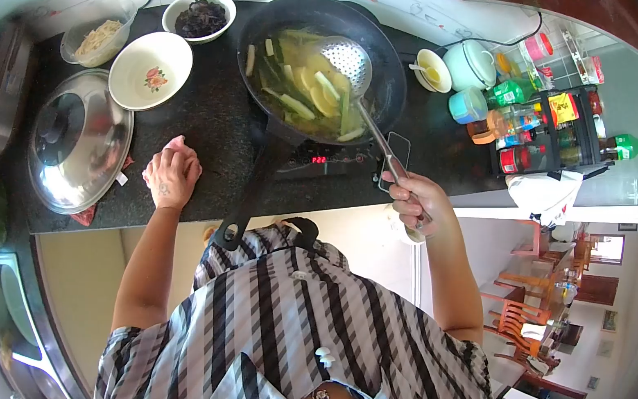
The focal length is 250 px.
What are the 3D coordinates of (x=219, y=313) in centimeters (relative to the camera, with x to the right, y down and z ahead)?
(-8.6, 9.9, 19.0)

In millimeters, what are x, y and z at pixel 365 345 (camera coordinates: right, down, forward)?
(43, 129, 195)

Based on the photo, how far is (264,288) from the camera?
0.221 m

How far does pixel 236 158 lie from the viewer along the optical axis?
1.650 ft

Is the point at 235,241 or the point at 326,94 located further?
the point at 326,94

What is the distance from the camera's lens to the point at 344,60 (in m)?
0.475

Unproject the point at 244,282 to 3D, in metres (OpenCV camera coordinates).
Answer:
(-0.069, 0.078, 0.220)

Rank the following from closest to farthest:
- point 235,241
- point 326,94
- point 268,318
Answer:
point 268,318, point 235,241, point 326,94

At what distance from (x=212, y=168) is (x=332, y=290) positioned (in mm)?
367

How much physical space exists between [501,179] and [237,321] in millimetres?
1083

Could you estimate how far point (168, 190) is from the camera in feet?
1.305

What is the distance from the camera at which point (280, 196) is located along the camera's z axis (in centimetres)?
54.1

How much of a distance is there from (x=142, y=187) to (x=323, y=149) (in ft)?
1.273

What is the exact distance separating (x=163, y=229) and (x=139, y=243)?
50 millimetres

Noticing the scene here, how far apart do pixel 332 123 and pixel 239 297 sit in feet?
1.205

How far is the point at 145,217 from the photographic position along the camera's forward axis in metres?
0.421

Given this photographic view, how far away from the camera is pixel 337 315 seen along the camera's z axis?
22.0 centimetres

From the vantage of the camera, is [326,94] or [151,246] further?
[326,94]

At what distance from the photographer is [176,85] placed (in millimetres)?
436

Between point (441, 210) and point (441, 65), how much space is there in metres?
0.618

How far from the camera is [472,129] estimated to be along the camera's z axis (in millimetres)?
766

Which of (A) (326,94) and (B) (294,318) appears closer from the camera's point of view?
(B) (294,318)

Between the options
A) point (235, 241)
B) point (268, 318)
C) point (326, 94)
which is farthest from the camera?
point (326, 94)
